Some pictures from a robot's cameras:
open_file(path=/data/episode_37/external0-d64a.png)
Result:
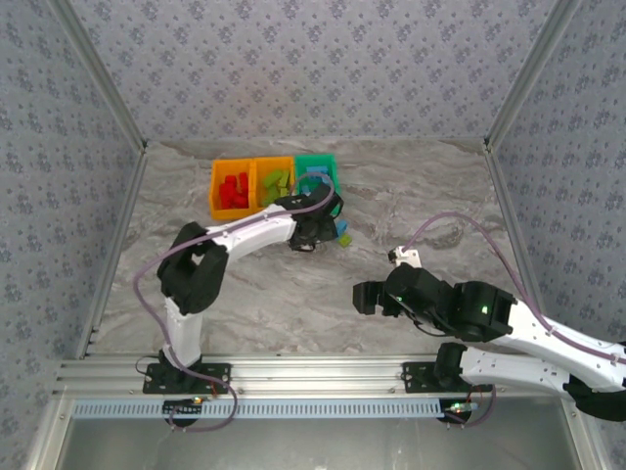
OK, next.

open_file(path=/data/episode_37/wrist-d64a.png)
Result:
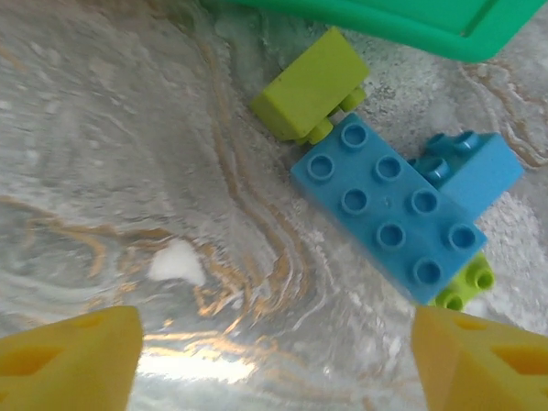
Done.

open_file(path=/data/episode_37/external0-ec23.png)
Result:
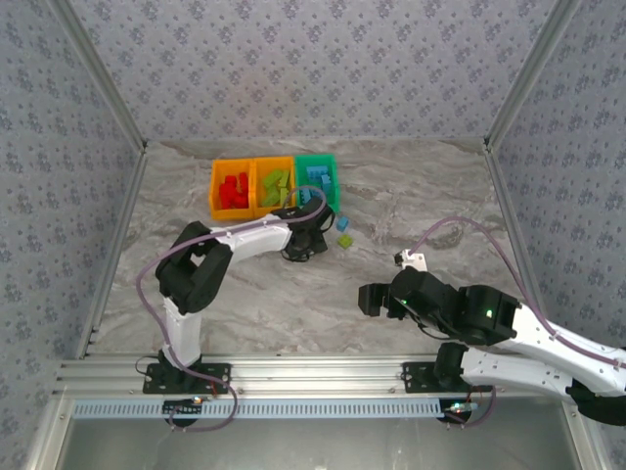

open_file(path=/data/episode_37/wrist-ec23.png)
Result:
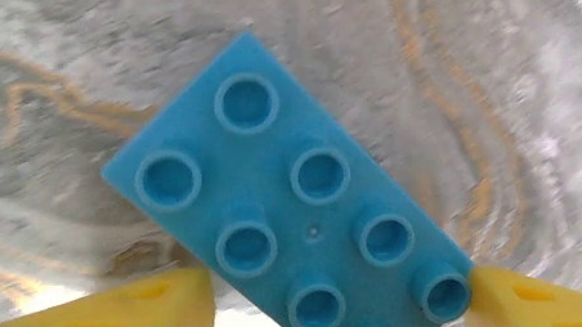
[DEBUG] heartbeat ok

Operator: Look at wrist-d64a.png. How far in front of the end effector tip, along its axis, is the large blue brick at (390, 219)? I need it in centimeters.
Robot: 3.7 cm
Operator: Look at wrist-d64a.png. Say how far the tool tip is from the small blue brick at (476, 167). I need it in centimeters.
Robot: 9.0 cm
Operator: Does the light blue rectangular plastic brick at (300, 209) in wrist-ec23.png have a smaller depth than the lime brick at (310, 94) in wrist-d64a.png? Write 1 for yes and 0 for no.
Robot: 1
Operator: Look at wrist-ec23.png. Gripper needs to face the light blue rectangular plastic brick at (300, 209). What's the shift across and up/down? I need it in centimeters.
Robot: 0.6 cm to the left; 2.2 cm up
